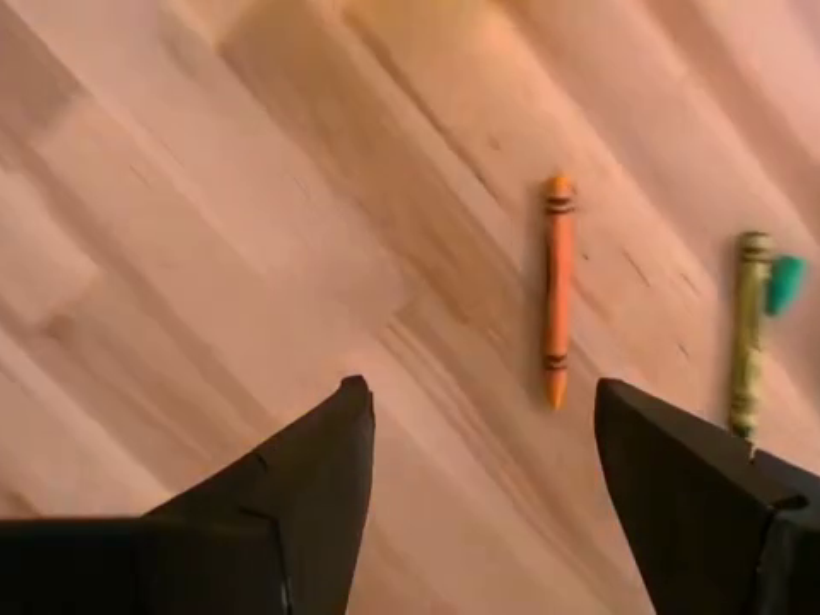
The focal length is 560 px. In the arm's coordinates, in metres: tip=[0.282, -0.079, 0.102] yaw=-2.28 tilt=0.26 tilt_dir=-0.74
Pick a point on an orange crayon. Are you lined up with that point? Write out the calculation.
Orange crayon: at (561, 190)
Going straight down, the gripper lands at: (465, 325)
Offset right in the picture ≈ 0.035 m
Offset up in the picture ≈ 0.053 m
Picture right, in the arm's axes = (cos(yaw), sin(yaw)) = (cos(-2.28), sin(-2.28)) = (-0.651, -0.759)
Picture up, in the arm's axes = (-sin(yaw), cos(yaw)) = (0.759, -0.651)
Move = offset right * picture right + offset up * picture up = 0.035 * (-0.651, -0.759) + 0.053 * (0.759, -0.651) = (0.017, -0.061) m
New position = tip + move = (0.282, -0.079) + (0.017, -0.061) = (0.299, -0.140) m
Distance to move = sqrt(0.017^2 + (-0.061)^2) = 0.063 m
Lined up (within 0.02 m)? 0.063 >= 0.02, so no
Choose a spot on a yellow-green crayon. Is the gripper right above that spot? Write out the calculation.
Yellow-green crayon: at (755, 245)
Going straight down, the gripper lands at: (465, 325)
Offset right in the picture ≈ 0.116 m
Offset up in the picture ≈ 0.032 m
Picture right, in the arm's axes = (cos(yaw), sin(yaw)) = (cos(-2.28), sin(-2.28)) = (-0.651, -0.759)
Picture up, in the arm's axes = (-sin(yaw), cos(yaw)) = (0.759, -0.651)
Move = offset right * picture right + offset up * picture up = 0.116 * (-0.651, -0.759) + 0.032 * (0.759, -0.651) = (-0.051, -0.109) m
New position = tip + move = (0.282, -0.079) + (-0.051, -0.109) = (0.231, -0.188) m
Distance to move = sqrt((-0.051)^2 + (-0.109)^2) = 0.120 m
Lined up (within 0.02 m)? 0.120 >= 0.02, so no
